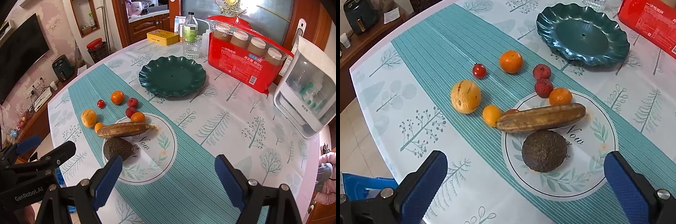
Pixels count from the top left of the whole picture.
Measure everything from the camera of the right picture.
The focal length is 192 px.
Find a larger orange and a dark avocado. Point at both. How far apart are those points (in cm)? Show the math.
Larger orange: pixel (511, 61), depth ≈ 35.2 cm
Dark avocado: pixel (544, 151), depth ≈ 23.9 cm
Offset across the image ≈ 14.6 cm
Depth offset = 35.2 - 23.9 = 11.3 cm
Total distance = √(offset across the image² + depth offset²) = √(14.6² + 11.3²) = 18.5 cm
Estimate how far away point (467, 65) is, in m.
0.38
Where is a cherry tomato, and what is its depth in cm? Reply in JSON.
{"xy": [479, 70], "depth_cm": 35.2}
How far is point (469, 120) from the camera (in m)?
0.32
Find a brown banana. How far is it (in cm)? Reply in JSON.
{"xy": [542, 117], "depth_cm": 26.4}
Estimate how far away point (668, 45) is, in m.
0.44
